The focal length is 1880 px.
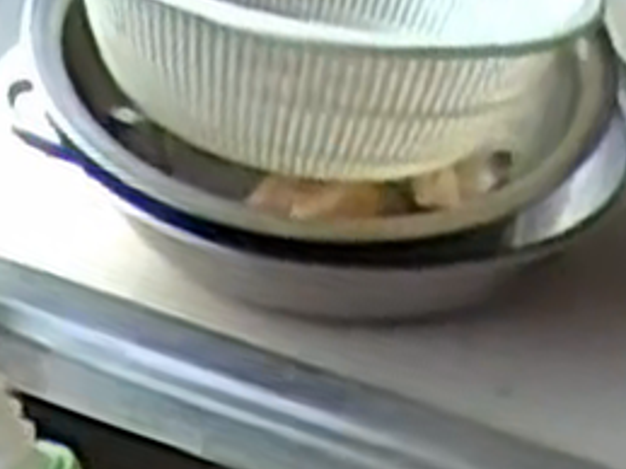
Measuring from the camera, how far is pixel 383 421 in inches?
32.93

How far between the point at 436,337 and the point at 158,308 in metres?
0.141

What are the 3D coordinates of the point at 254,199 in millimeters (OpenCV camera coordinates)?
(-29, -17, 940)

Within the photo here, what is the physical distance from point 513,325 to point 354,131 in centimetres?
11.7

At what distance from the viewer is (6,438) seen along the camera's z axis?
53.7 cm

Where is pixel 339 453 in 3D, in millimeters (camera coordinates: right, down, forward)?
(12, 95, 818)

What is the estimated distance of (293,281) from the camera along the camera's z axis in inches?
34.42

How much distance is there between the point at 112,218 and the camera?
35.55 inches

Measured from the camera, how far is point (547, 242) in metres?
0.879

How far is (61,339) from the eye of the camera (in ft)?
2.839

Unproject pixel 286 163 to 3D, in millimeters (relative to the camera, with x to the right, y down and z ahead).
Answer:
(-13, -34, 904)

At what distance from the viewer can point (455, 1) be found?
40.81 inches

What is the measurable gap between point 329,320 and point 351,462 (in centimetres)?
9.6

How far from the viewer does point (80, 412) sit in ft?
2.783

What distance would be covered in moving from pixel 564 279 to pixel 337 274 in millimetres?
108

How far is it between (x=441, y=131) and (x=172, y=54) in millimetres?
133

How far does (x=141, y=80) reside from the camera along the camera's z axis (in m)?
0.907
